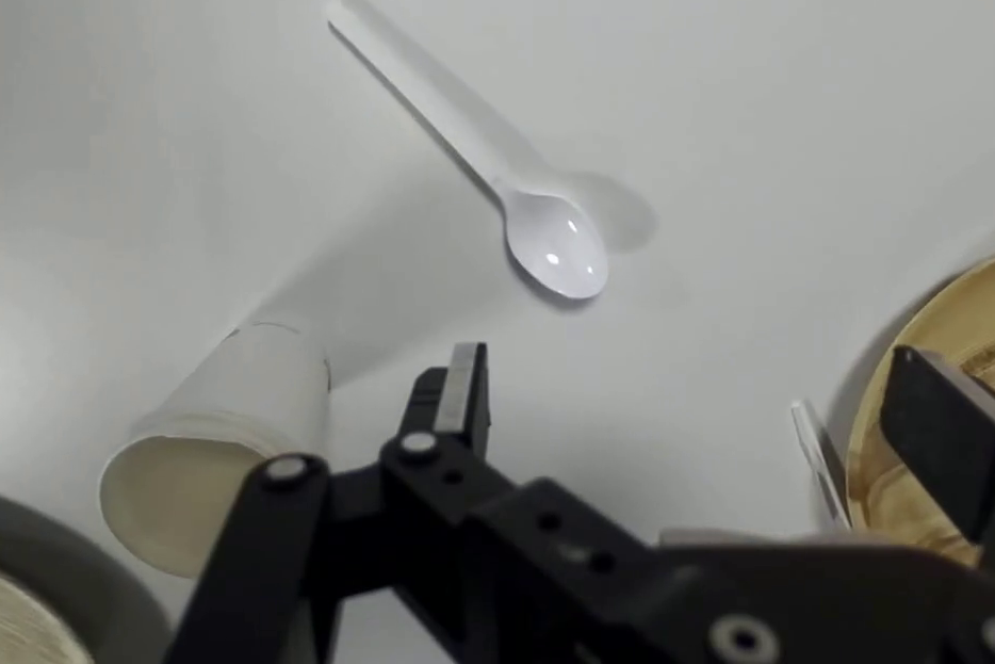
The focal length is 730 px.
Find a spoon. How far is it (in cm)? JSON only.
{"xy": [556, 244], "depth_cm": 32.9}
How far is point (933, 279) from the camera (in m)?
0.366
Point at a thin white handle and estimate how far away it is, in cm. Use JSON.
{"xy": [461, 116], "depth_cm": 31.9}
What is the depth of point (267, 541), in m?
0.092
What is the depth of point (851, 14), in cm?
30.7
